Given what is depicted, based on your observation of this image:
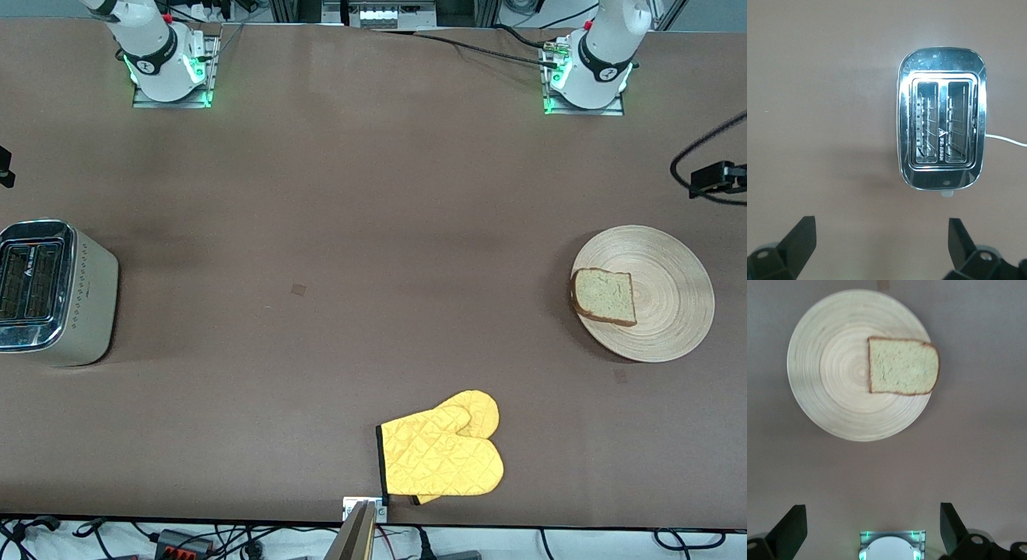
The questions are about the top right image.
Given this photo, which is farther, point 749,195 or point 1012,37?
point 749,195

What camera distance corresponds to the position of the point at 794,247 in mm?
123

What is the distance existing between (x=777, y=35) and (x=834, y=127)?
253 mm

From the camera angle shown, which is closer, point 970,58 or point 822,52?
point 970,58

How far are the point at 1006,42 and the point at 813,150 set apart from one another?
0.547m

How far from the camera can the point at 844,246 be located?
620mm

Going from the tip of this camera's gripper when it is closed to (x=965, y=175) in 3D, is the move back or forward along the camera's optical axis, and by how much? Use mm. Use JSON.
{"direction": "forward", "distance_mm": 230}

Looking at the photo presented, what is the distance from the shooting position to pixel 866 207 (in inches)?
23.73

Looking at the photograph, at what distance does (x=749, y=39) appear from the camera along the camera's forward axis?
1.801ft

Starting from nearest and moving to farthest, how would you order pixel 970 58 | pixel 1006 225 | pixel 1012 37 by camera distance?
pixel 970 58
pixel 1012 37
pixel 1006 225

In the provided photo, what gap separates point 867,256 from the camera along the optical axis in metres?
0.623

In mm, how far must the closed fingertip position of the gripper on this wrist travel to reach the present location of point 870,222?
475

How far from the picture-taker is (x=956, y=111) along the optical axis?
454mm

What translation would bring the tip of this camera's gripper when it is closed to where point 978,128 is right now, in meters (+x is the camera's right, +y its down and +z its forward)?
(0.161, -0.080, 0.219)

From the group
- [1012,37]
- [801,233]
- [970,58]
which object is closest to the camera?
[801,233]

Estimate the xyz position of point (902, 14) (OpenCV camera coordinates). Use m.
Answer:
(0.038, -0.296, 0.531)

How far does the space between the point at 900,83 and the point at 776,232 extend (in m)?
0.529

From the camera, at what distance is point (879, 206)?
0.601 metres

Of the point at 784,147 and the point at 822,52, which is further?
the point at 784,147

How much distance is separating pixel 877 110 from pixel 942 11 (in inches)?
11.05

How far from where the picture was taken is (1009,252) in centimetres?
61.2

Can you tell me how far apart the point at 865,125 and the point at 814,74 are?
173 millimetres

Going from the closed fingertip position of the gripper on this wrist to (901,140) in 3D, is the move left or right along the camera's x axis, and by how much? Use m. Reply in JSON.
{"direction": "right", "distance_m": 0.027}

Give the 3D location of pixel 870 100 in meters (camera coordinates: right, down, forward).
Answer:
(-0.040, -0.097, 0.561)

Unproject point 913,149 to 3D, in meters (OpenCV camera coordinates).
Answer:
(0.046, 0.016, 0.391)

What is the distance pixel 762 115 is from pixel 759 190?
19.7cm

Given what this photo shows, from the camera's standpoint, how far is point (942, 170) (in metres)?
0.393
